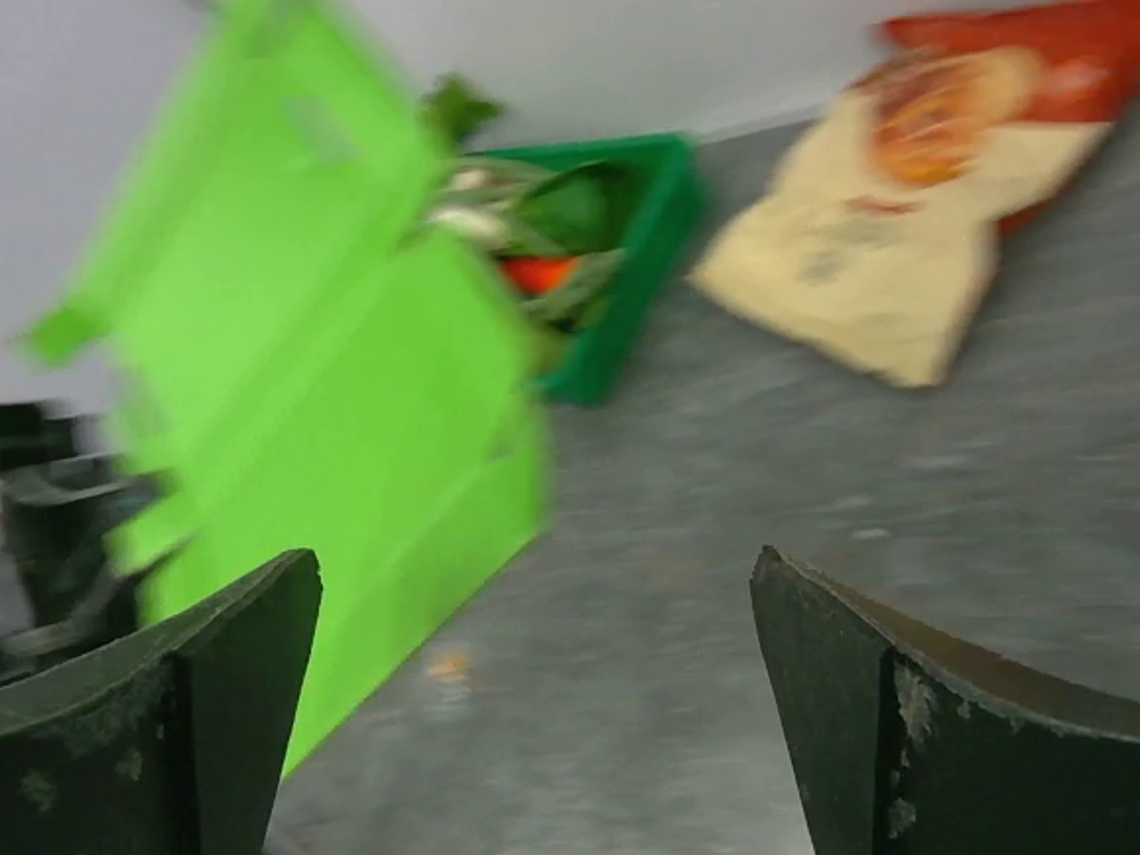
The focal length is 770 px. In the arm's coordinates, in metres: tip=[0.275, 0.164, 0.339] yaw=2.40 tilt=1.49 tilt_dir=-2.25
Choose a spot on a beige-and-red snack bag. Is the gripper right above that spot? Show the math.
Beige-and-red snack bag: at (865, 255)
Where the gripper would land: (954, 805)
Offset right in the picture ≈ 0.048 m (measured in the arm's xy plane; from this camera angle, the point appears left of the landing spot)
Offset up in the picture ≈ 0.312 m
Picture right, in the arm's axes = (cos(yaw), sin(yaw)) = (cos(2.40), sin(2.40)) = (-0.737, 0.675)
Picture up, in the arm's axes = (-sin(yaw), cos(yaw)) = (-0.675, -0.737)
Move = offset right × picture right + offset up × picture up = 0.048 × (-0.737, 0.675) + 0.312 × (-0.675, -0.737) = (-0.246, -0.198) m
Target = tip + move = (0.275, 0.164) + (-0.246, -0.198) = (0.029, -0.034) m
Distance to move = √((-0.246)² + (-0.198)²) = 0.316 m
Lined up (within 0.02 m)? 0.316 ≥ 0.02, so no
